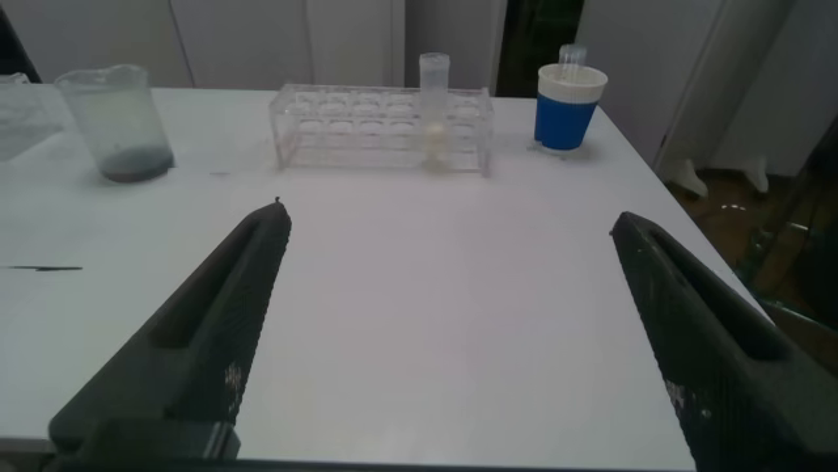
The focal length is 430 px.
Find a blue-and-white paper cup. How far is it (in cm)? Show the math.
Pixel: (568, 98)
Edges: (537, 106), (594, 109)
Apparent span = sqrt((594 - 537)^2 + (109 - 106)^2) = 57 px
Real span ≈ 6.4 cm
Depth = focal length * real span / apparent span = 430 * 6.4 / 57 = 48.3 cm
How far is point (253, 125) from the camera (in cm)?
57.2
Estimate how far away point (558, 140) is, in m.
0.514
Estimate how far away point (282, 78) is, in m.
1.372
